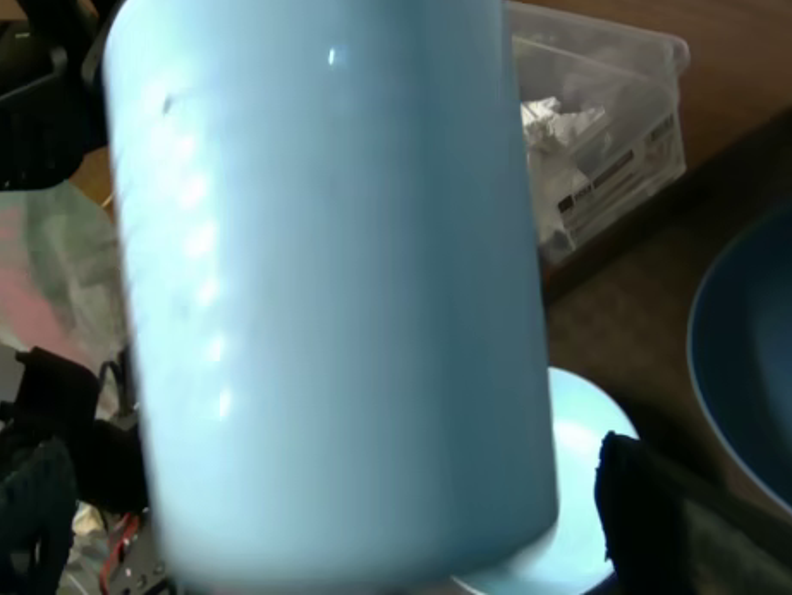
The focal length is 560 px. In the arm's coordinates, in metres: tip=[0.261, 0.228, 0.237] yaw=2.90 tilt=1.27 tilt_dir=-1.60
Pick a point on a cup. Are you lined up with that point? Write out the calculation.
Cup: at (330, 270)
Going straight down, the gripper lands at: (323, 487)
Error right in the image ≈ 0.027 m
Error up in the image ≈ 0.005 m
Image right, in the arm's axes = (cos(yaw), sin(yaw)) = (cos(2.90), sin(2.90)) = (-0.971, 0.239)
Image up, in the arm's axes = (-sin(yaw), cos(yaw)) = (-0.239, -0.971)
Move = error right × image right + error up × image up = 0.027 × (-0.971, 0.239) + 0.005 × (-0.239, -0.971) = (-0.027, 0.002) m
Target = tip + move = (0.261, 0.228) + (-0.027, 0.002) = (0.234, 0.230) m
Distance to move = √((-0.027)² + 0.002²) = 0.027 m
Lined up (within 0.02 m)? 0.027 ≥ 0.02, so no
